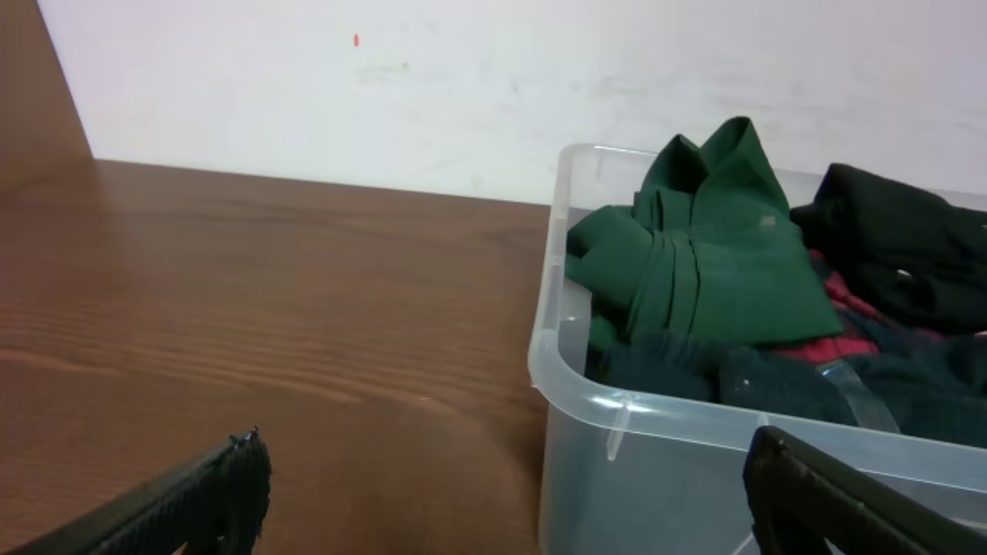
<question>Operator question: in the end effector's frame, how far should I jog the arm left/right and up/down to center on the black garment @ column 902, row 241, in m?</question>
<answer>0.230 metres to the right and 0.032 metres down</answer>
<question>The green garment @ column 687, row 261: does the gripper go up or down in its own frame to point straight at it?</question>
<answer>down</answer>
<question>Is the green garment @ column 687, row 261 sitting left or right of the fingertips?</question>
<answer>right</answer>
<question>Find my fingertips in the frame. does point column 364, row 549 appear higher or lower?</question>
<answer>lower</answer>
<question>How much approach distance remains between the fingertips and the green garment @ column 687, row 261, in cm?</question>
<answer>16.5 centimetres</answer>
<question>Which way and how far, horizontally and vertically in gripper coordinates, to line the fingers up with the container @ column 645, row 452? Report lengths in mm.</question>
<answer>53 millimetres to the right and 60 millimetres down</answer>
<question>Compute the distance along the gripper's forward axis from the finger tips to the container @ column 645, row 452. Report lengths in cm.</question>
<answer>6.1 centimetres</answer>
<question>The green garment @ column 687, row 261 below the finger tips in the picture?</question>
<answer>no</answer>
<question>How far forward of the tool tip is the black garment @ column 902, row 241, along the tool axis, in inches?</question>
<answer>7.5 inches</answer>
